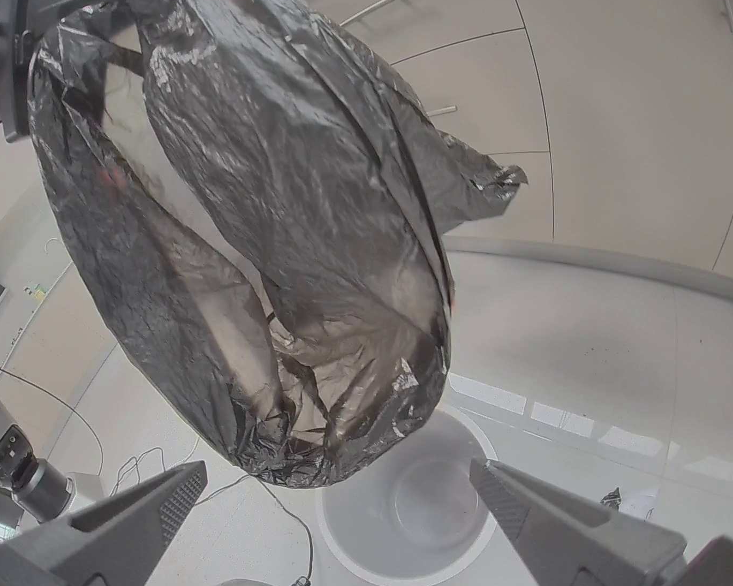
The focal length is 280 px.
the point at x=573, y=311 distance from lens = 22.8 in
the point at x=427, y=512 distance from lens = 16.3 in
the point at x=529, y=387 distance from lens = 20.2 in
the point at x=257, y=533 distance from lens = 19.0 in
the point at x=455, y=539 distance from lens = 14.1 in
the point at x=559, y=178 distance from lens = 18.7 in
